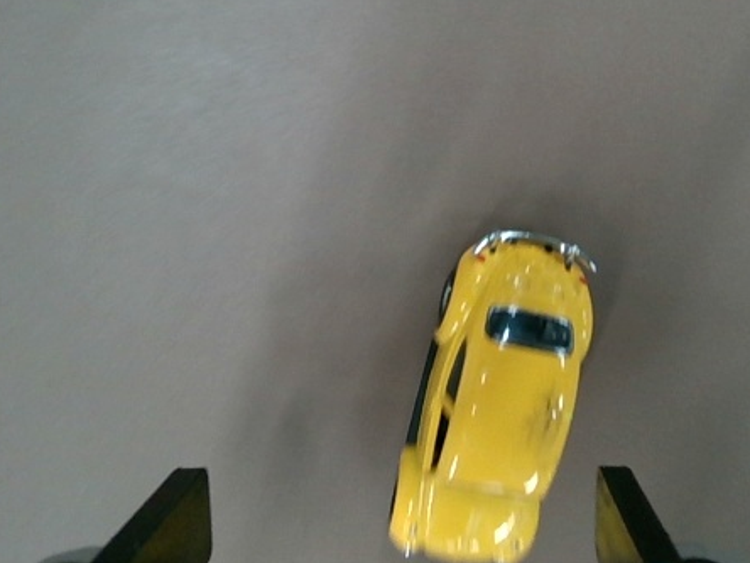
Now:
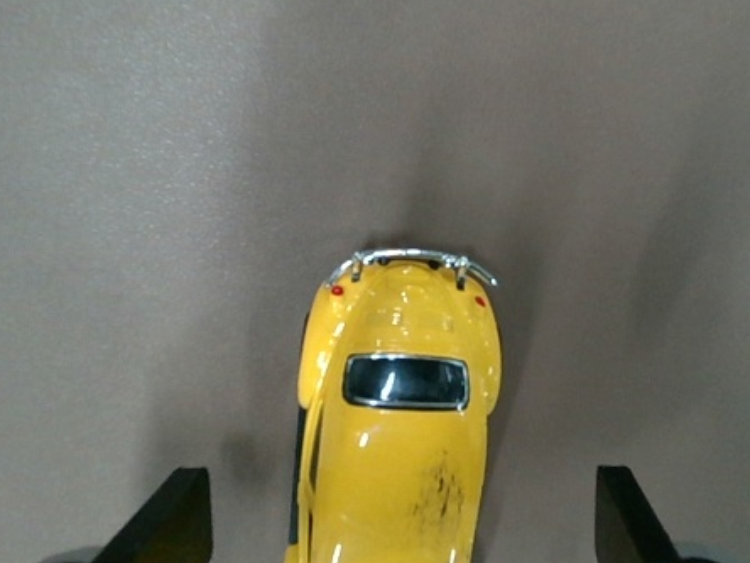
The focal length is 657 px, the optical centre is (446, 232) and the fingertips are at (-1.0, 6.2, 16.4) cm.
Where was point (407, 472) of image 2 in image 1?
[524, 393]
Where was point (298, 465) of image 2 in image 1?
[424, 387]
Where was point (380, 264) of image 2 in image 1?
[511, 243]
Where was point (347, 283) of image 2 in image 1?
[487, 253]
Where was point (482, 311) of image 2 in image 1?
[582, 288]
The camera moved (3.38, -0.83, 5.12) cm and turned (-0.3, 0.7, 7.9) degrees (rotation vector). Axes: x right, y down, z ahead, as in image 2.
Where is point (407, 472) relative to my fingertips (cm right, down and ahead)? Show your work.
In image 1: (524, 393)
Lens distortion: small
Without the rotation = (524, 393) rotated by (0.3, -0.7, -7.9) degrees = (537, 377)
Disparity in x = 537 - 407 = 130 px
Pixels from centre = 537 - 446 = 91 px
Depth = (focal length * move right - pixels from centre * move ahead) / disparity = (657 * 3.38 - 91 * 5.12) / 130 = (2220.66 - 465.92) / 130 = 1754.74 / 130 = 13.5 cm
Right of the camera = (x - centre x) * depth / focal length = (407 - 446) * 13.5 / 657 = -0.8 cm
Down from the camera = (y - centre y) * depth / focal length = (472 - 232) * 13.5 / 657 = 4.9 cm
From the fingertips = (right, down, depth) - fingertips = (-0.8, 4.9, 13.5) - (-1.0, 6.2, 16.4) = (0.2, -1.3, -2.9) cm
Between the fingers? maybe
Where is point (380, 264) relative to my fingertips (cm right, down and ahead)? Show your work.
In image 1: (511, 243)
Lens distortion: small
Without the rotation = (511, 243) rotated by (0.3, -0.7, -7.9) degrees = (504, 231)
Disparity in x = 504 - 380 = 124 px
Pixels from centre = 504 - 446 = 58 px
Depth = (focal length * move right - pixels from centre * move ahead) / disparity = (657 * 3.38 - 58 * 5.12) / 124 = (2220.66 - 296.96) / 124 = 1923.7 / 124 = 15.5 cm
Right of the camera = (x - centre x) * depth / focal length = (380 - 446) * 15.5 / 657 = -1.6 cm
Down from the camera = (y - centre y) * depth / focal length = (264 - 232) * 15.5 / 657 = 0.8 cm
From the fingertips = (right, down, depth) - fingertips = (-1.6, 0.8, 15.5) - (-1.0, 6.2, 16.4) = (-0.6, -5.4, -0.9) cm
Between the fingers? no
